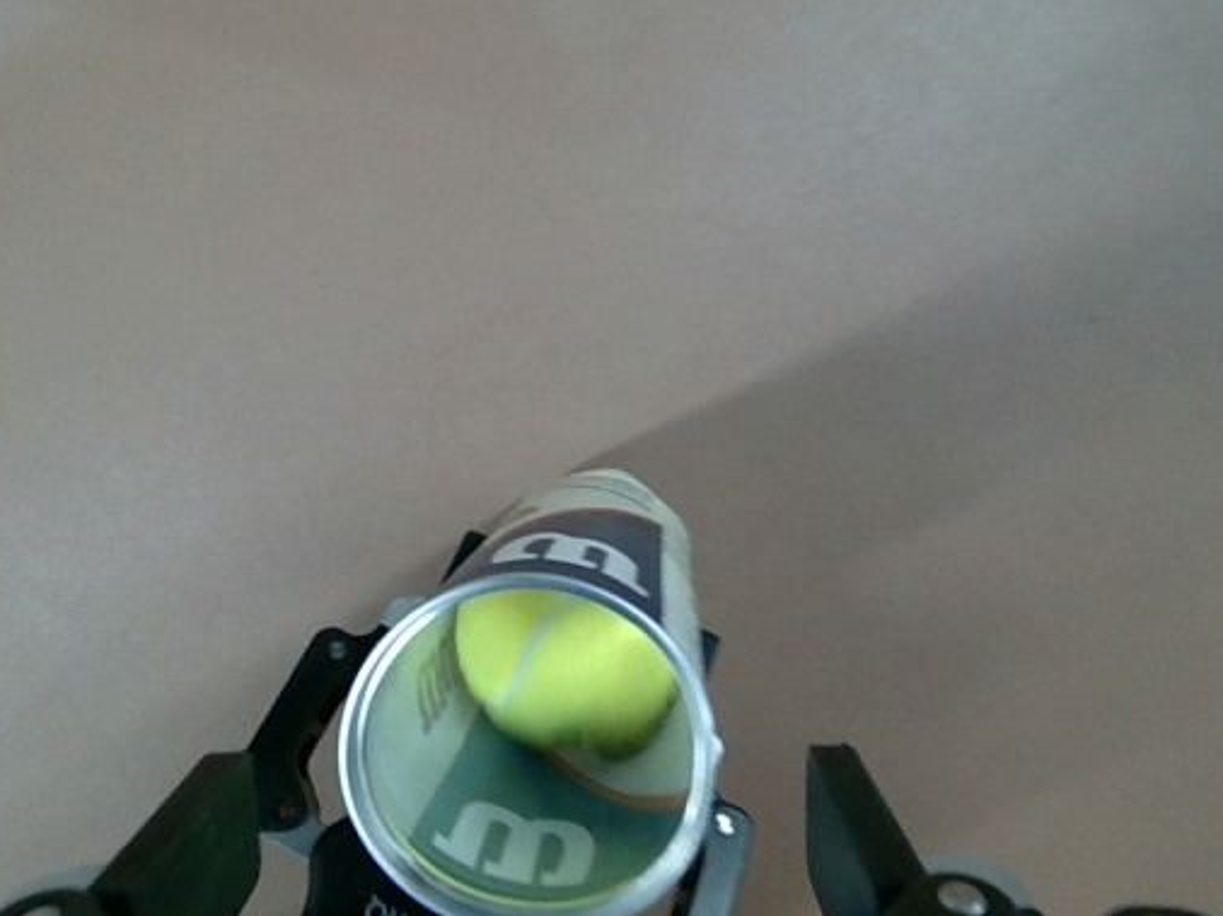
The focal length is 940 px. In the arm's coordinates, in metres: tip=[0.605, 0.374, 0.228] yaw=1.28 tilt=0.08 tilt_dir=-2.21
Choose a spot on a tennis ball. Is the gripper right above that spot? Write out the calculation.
Tennis ball: pixel (559, 668)
Where the gripper would land: (571, 631)
Offset right in the image ≈ -0.004 m
Offset up in the image ≈ -0.012 m
Image right, in the arm's axes = (cos(yaw), sin(yaw)) = (cos(1.28), sin(1.28)) = (0.287, 0.958)
Image up, in the arm's axes = (-sin(yaw), cos(yaw)) = (-0.958, 0.287)
Move = offset right * image right + offset up * image up = -0.004 * (0.287, 0.958) + (-0.012) * (-0.958, 0.287) = (0.010, -0.007) m
Goal = tip + move = (0.605, 0.374) + (0.010, -0.007) = (0.615, 0.367) m
Length of the move = sqrt(0.010^2 + (-0.007)^2) = 0.012 m
Lined up (within 0.02 m)? 0.012 < 0.02, so yes
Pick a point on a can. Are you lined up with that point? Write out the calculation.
Can: pixel (511, 837)
Where the gripper would land: (571, 631)
Offset right in the image ≈ -0.014 m
Offset up in the image ≈ -0.049 m
Image right, in the arm's axes = (cos(yaw), sin(yaw)) = (cos(1.28), sin(1.28)) = (0.287, 0.958)
Image up, in the arm's axes = (-sin(yaw), cos(yaw)) = (-0.958, 0.287)
Move = offset right * image right + offset up * image up = -0.014 * (0.287, 0.958) + (-0.049) * (-0.958, 0.287) = (0.043, -0.027) m
Goal = tip + move = (0.605, 0.374) + (0.043, -0.027) = (0.648, 0.347) m
Length of the move = sqrt(0.043^2 + (-0.027)^2) = 0.051 m
Lined up (within 0.02 m)? 0.051 >= 0.02, so no
